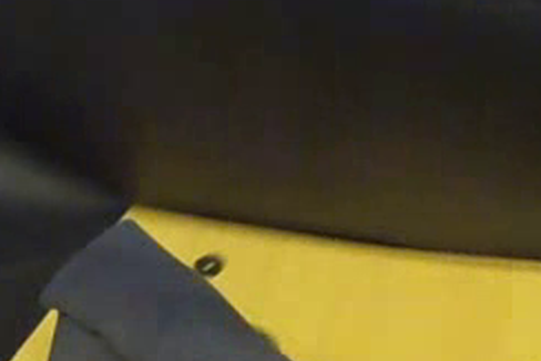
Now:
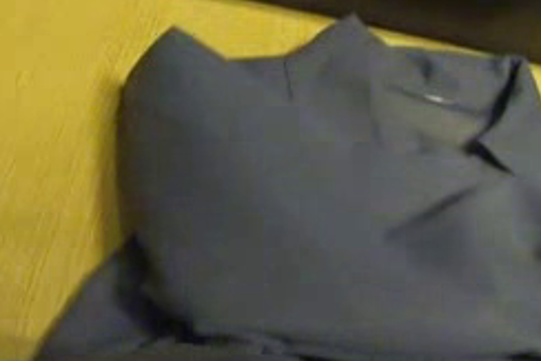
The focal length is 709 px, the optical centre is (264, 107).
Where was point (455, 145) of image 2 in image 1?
out of view
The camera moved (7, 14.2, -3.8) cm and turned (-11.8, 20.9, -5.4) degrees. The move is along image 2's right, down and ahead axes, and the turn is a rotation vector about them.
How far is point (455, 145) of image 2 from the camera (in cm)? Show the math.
In image 1: out of view, so can't triangulate
Estimated depth ≈ 50.5 cm
